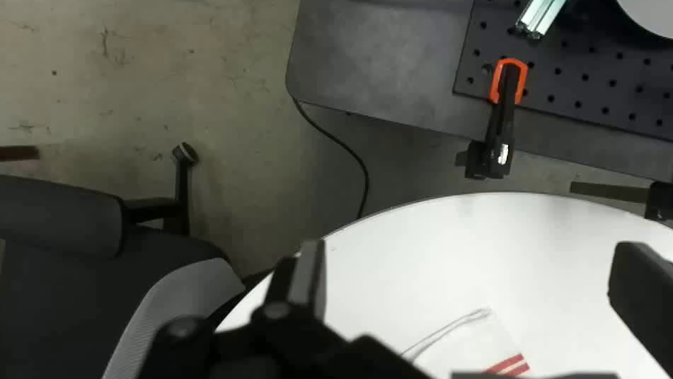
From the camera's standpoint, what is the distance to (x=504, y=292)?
61.9 cm

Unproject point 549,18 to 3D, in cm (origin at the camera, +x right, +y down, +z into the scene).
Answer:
(21.2, -17.0, 50.8)

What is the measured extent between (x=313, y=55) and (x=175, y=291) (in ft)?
1.263

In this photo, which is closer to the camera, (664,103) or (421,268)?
(664,103)

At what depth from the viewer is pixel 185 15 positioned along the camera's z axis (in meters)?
1.418

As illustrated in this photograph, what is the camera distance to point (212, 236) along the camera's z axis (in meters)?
1.448

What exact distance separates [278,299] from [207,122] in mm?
1361

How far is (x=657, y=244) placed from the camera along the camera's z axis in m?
0.600

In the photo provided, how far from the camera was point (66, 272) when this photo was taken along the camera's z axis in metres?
1.002

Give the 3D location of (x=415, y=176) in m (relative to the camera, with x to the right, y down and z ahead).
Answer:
(0.212, -0.034, 1.373)

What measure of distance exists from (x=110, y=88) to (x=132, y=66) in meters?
0.085

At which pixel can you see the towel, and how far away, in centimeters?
(471,348), 62.5 centimeters

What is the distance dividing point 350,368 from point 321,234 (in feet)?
4.345

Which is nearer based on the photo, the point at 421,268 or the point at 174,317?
the point at 421,268

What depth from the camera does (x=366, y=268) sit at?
2.088 ft

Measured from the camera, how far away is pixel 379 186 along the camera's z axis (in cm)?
138.4

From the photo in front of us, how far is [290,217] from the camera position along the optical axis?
141.7 cm

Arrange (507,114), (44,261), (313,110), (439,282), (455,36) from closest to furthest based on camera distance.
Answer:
(507,114)
(455,36)
(439,282)
(44,261)
(313,110)
